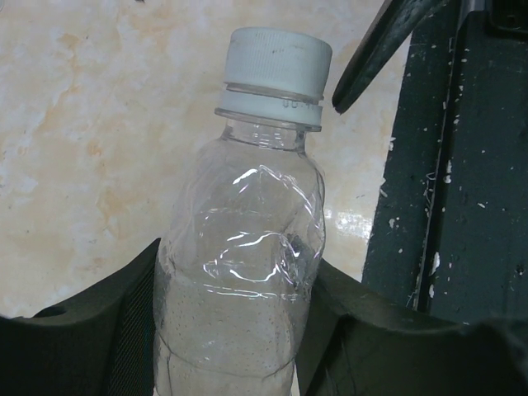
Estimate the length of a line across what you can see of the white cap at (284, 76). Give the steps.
Actual size ≈ 2.7 cm
Opposite edges: (226, 66), (325, 84)
Size in pixels = sqrt((325 - 226)^2 + (84 - 66)^2) = 101 px
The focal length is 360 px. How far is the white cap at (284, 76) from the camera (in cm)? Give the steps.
Distance from the camera = focal length * actual size / size in pixels = 360 * 2.7 / 101 = 9.6 cm
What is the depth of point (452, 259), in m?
0.22
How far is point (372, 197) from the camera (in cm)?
24.0
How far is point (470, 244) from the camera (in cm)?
22.3
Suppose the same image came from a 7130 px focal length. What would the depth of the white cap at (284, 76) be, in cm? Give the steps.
Distance from the camera = focal length * actual size / size in pixels = 7130 * 2.7 / 101 = 190.6 cm
